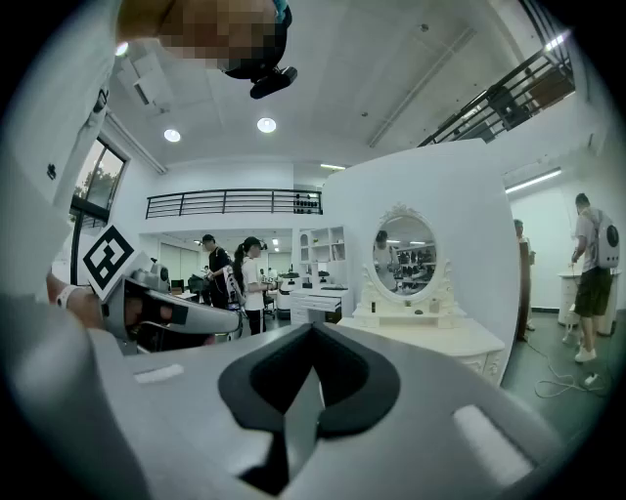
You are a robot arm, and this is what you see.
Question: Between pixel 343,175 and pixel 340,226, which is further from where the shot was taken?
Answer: pixel 343,175

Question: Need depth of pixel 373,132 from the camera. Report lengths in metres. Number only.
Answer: 4.26

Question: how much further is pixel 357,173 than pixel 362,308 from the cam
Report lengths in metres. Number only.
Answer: 1.40

